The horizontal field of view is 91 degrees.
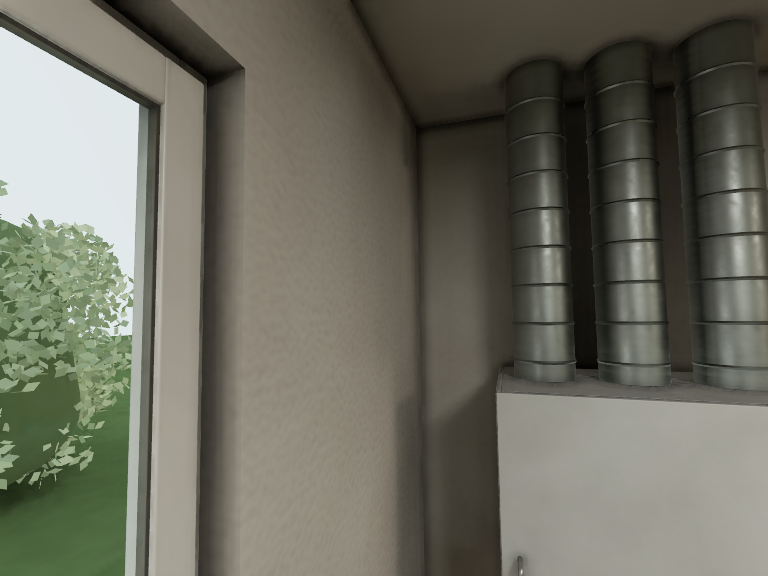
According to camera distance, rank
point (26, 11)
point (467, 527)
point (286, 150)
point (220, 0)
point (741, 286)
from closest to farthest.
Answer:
1. point (26, 11)
2. point (220, 0)
3. point (286, 150)
4. point (741, 286)
5. point (467, 527)

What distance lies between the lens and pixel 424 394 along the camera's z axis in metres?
1.192

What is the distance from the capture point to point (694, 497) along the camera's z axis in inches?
25.98

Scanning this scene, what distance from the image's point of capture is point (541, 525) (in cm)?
73.2

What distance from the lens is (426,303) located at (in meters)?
1.207

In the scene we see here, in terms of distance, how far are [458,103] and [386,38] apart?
0.340 meters

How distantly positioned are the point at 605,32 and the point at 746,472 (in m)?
0.901

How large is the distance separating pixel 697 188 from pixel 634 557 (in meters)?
0.754

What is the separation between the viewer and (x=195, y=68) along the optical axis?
423mm

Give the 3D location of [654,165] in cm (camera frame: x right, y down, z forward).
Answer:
(60.3, -27.3, 84.2)

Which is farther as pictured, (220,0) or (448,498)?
(448,498)

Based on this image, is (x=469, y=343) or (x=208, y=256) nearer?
(x=208, y=256)

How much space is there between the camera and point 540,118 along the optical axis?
0.904 meters

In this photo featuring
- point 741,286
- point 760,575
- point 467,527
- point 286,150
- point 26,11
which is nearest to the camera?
point 26,11

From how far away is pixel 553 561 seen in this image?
2.370 feet

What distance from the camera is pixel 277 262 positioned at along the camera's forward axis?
472mm

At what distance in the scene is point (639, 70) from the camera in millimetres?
849

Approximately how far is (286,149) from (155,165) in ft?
0.603

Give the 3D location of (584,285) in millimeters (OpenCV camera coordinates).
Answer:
(566, -7, 1068)

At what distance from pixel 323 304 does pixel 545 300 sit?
55.1cm

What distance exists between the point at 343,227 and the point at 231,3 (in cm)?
34.1

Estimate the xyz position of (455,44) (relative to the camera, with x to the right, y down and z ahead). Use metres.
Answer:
(0.162, -0.553, 0.859)

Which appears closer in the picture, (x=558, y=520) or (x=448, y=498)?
(x=558, y=520)
